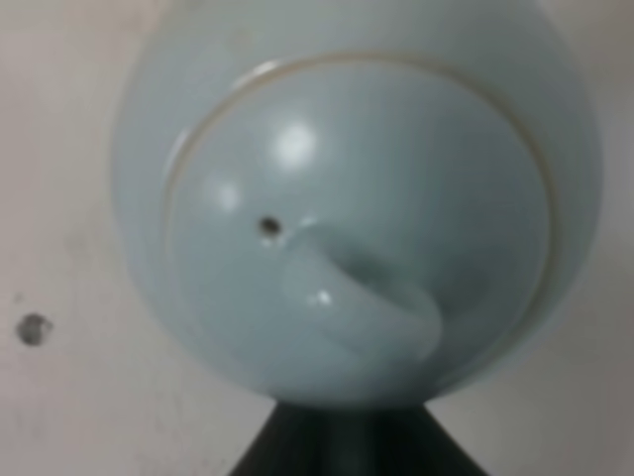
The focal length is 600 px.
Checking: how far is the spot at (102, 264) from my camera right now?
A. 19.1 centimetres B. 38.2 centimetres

A.

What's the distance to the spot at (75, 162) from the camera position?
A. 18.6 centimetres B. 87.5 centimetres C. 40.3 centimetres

A.

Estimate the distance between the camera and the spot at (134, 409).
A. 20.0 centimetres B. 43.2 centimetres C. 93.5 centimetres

A.

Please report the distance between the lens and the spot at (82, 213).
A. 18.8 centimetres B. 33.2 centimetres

A.

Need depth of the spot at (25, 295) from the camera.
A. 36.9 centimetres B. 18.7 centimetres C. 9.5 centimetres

B.

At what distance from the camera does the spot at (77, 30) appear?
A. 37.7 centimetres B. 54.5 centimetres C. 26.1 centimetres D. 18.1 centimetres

D.

